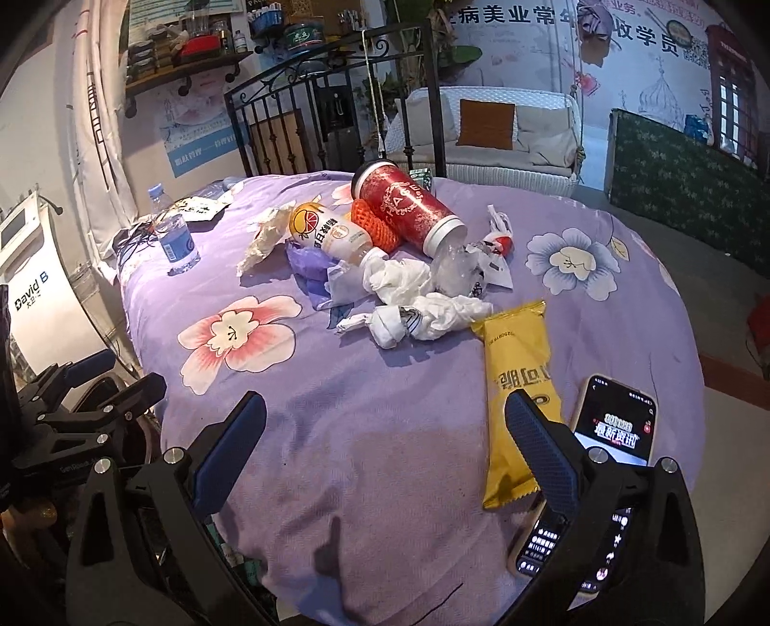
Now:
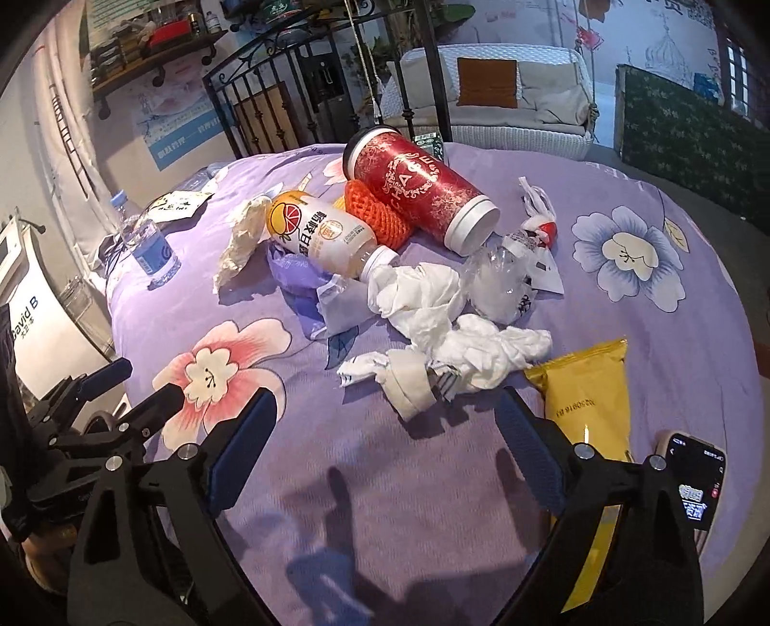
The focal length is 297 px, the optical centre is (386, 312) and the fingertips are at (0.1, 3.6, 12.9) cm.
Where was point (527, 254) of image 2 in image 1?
[479, 252]
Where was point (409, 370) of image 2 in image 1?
[388, 310]
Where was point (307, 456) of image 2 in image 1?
[309, 376]
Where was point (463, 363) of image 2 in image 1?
[426, 315]
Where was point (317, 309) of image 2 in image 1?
[324, 287]
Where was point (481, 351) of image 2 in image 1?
[437, 305]
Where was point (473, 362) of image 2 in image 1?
[432, 313]
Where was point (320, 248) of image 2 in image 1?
[330, 244]
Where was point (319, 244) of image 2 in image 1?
[330, 241]
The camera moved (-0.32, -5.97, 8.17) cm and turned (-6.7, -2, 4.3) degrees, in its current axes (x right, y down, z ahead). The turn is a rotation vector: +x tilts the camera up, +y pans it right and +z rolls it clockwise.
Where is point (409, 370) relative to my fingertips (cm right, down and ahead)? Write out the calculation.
In image 1: (388, 310)
Lens distortion: small
Without the rotation = (388, 310) rotated by (6.7, 2, -4.3) degrees = (397, 275)
Shift in y = 275 - 370 = -95 px
Pixels from centre = 275 - 312 = -37 px
Depth = (focal length · move down - pixels from centre · move ahead) / shift = (297 · (-5.97) - (-37) · 8.17) / (-95) = (-1773.09 - (-302.29)) / (-95) = -1470.8 / (-95) = 15.5 cm
Right of the camera = (x - centre x) · depth / focal length = (409 - 386) · 15.5 / 297 = 1.2 cm
Down from the camera = (y - centre y) · depth / focal length = (370 - 312) · 15.5 / 297 = 3.0 cm
Offset = (right, down, depth) - fingertips = (1.2, 3.0, 15.5) - (0.1, 3.6, 12.9) = (1.1, -0.6, 2.6) cm
Would closing now pinch that exact spot? no
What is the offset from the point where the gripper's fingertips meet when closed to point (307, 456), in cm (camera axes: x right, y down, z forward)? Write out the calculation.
In image 1: (309, 376)
Lens distortion: too large to triangulate
Estimated depth ≈ 16.8 cm
Right of the camera ≈ -5.0 cm
Down from the camera ≈ 9.2 cm
Offset = (right, down, depth) - fingertips = (-5.0, 9.2, 16.8) - (0.1, 3.6, 12.9) = (-5.1, 5.6, 3.9) cm
Would closing now pinch that exact spot? no
